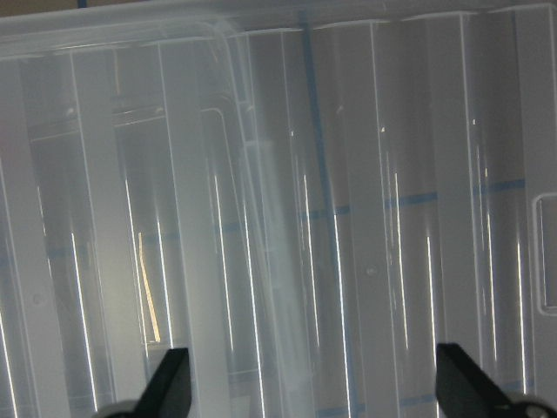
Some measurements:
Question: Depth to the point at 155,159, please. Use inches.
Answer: 17.9

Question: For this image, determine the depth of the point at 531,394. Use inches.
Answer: 18.7

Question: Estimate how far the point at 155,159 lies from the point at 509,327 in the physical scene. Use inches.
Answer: 17.8

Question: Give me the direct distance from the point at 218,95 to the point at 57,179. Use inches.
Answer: 8.1

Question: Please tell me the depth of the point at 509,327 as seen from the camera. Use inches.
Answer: 18.5

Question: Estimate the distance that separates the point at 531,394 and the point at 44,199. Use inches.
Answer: 24.1

